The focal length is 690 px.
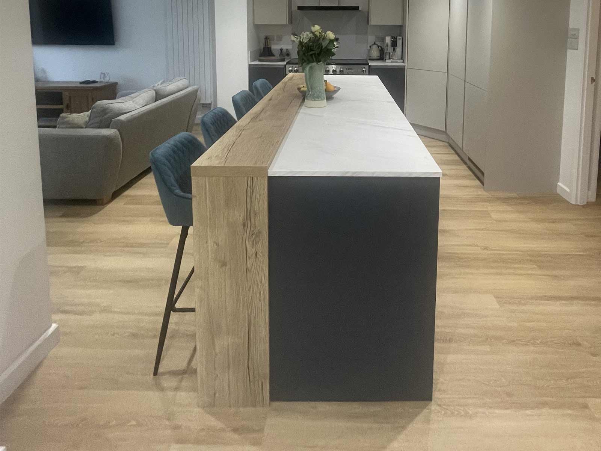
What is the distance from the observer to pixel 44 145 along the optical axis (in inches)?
196

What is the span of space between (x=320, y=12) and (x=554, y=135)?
4.16 metres

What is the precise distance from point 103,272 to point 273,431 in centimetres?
190

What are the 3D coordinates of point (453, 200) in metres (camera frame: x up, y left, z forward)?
(0.19, -1.19, 5.38)

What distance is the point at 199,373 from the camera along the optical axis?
246 cm

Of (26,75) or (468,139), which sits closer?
(26,75)

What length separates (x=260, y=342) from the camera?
95.1 inches

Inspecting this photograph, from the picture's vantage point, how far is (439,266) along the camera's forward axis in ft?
12.9

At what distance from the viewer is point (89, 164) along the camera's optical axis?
5008 millimetres

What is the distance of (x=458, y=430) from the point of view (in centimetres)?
233

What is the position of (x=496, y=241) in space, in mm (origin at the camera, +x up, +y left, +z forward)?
(-103, -1235, 4379)

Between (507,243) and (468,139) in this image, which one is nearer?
(507,243)

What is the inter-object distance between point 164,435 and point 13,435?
0.51m

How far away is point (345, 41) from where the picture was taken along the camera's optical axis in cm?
885

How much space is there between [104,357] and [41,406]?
1.36ft

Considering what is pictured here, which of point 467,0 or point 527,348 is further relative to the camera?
point 467,0

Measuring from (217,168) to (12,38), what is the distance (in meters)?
0.98

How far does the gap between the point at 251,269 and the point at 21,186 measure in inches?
38.2

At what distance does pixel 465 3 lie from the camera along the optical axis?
6.60 meters

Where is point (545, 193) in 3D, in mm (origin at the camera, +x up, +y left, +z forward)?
(254, -1963, 5551)

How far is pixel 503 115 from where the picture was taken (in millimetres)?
5438

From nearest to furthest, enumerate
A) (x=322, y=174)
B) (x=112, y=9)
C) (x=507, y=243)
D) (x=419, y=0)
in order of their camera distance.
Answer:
(x=322, y=174), (x=507, y=243), (x=419, y=0), (x=112, y=9)

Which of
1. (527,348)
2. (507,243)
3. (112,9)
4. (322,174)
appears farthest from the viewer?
(112,9)
